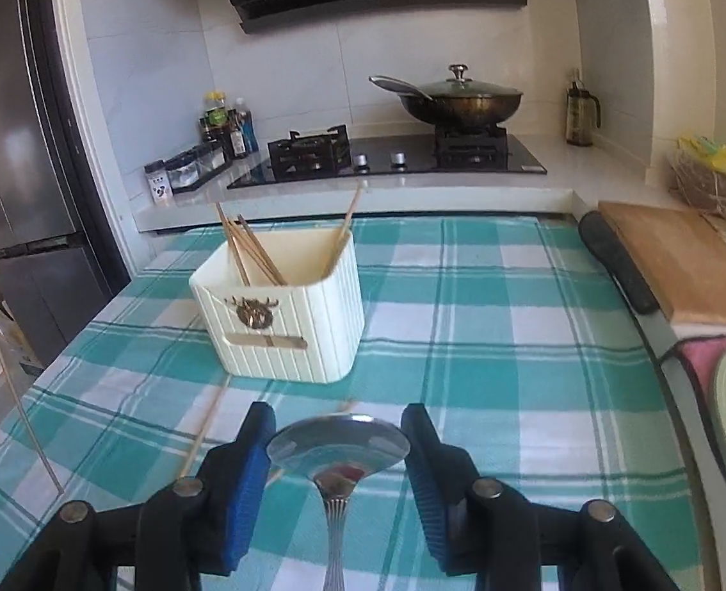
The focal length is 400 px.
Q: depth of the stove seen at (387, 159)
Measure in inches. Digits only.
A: 36.8
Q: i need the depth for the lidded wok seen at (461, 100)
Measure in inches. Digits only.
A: 31.0
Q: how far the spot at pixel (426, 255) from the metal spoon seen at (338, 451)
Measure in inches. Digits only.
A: 21.5
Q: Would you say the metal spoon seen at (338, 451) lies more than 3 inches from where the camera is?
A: Yes
